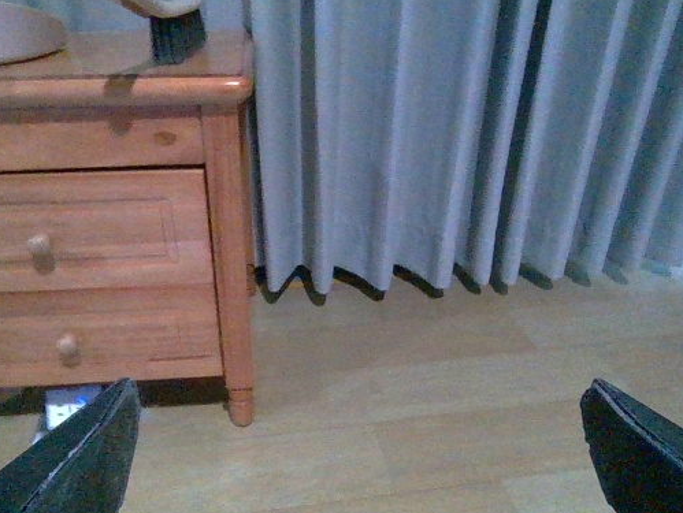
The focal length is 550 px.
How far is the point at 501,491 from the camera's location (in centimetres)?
74.0

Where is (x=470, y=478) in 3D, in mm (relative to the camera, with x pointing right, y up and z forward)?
(180, -311, 759)

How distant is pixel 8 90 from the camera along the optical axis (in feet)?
1.747

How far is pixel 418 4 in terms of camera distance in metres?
0.848

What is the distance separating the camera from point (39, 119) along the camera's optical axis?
559 millimetres

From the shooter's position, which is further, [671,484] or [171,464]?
[171,464]

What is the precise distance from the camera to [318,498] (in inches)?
28.14

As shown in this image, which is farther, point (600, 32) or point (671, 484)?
point (600, 32)

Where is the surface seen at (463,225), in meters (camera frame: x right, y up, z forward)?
(0.216, 0.056, 0.986)

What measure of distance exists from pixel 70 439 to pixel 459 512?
729mm

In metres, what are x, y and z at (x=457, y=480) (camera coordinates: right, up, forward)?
(0.162, -0.312, 0.753)

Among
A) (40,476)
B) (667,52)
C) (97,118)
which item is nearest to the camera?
(40,476)

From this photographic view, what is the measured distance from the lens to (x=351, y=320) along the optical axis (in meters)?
1.066

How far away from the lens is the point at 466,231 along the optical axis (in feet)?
3.268

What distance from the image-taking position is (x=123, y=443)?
0.091 m

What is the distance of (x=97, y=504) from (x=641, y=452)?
85mm

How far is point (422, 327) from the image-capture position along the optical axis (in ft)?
3.456

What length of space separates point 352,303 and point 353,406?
0.286m

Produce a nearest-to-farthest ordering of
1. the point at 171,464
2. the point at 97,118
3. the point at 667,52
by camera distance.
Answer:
the point at 97,118
the point at 171,464
the point at 667,52

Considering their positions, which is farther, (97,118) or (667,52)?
(667,52)

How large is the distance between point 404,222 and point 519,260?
0.217 meters

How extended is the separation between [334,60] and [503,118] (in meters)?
0.290

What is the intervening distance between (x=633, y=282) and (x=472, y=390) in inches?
20.68
